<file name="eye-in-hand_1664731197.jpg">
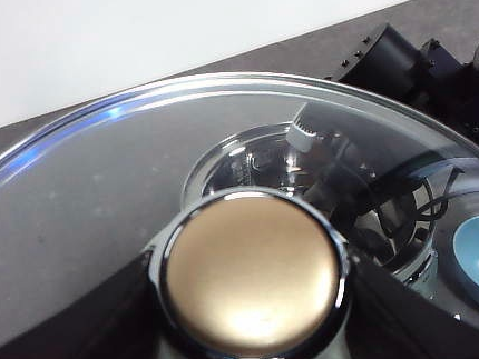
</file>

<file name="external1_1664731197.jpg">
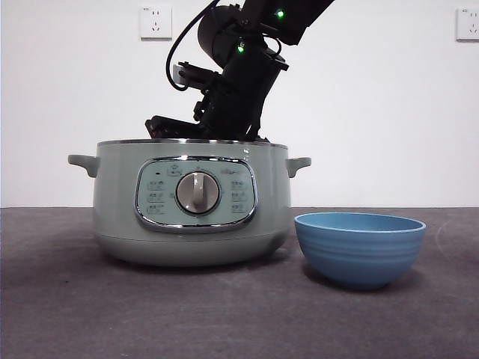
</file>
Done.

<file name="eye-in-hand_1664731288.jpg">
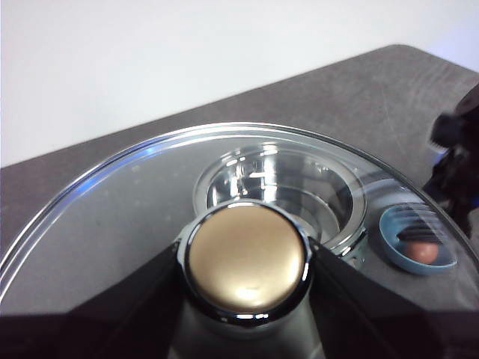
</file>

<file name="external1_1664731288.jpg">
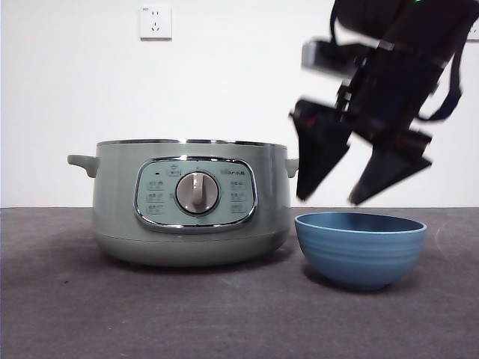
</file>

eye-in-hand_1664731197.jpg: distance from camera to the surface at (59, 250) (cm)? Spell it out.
eighteen centimetres
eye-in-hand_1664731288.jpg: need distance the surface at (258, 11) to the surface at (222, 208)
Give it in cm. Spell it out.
eighty-five centimetres
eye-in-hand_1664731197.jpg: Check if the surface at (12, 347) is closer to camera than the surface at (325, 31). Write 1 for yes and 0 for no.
1
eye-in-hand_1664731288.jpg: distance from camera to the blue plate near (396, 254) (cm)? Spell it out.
forty-eight centimetres
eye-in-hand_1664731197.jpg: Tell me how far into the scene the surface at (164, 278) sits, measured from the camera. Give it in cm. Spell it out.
ten centimetres
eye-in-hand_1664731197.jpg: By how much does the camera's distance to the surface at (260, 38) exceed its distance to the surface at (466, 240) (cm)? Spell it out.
forty-four centimetres
